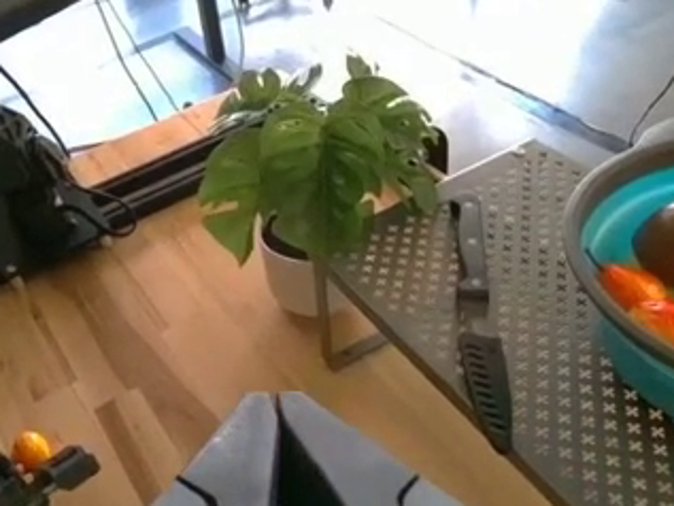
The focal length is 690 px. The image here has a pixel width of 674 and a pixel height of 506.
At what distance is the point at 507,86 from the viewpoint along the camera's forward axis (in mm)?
2569

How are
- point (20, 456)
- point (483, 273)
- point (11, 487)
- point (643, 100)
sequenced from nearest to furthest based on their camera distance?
point (11, 487), point (483, 273), point (20, 456), point (643, 100)

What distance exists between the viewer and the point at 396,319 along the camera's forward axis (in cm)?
45.5

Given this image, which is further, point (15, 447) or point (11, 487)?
point (15, 447)

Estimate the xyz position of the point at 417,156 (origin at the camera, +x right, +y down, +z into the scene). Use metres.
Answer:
(0.056, -0.069, 0.525)

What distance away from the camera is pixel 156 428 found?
1.820 feet

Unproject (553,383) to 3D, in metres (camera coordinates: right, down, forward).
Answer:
(0.120, 0.075, 0.410)

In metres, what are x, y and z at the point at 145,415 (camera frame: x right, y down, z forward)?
(-0.163, 0.139, 0.564)

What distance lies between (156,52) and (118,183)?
2379mm

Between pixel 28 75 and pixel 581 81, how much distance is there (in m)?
2.236

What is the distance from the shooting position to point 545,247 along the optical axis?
0.495 metres

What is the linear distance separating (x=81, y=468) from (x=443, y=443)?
27.1 cm

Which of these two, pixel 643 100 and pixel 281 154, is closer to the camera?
pixel 281 154

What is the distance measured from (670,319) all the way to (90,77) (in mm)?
2907

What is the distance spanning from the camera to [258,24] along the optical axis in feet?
10.330

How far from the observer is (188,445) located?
0.542 metres

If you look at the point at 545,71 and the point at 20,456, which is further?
the point at 545,71

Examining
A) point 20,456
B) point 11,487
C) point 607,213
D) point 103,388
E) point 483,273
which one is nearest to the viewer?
point 11,487

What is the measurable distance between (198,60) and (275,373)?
253.7 centimetres

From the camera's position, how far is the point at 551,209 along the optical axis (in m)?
0.528

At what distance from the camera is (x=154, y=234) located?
0.746 meters

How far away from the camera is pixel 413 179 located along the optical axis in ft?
1.714

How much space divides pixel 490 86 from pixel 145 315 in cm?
215.4
